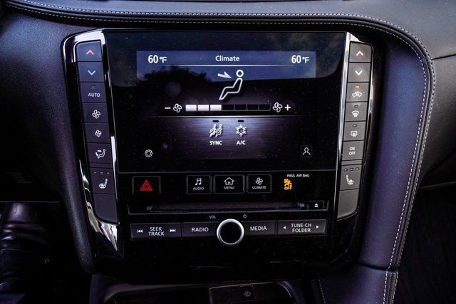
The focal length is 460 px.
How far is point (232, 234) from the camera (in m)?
0.388
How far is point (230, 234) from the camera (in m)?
0.388
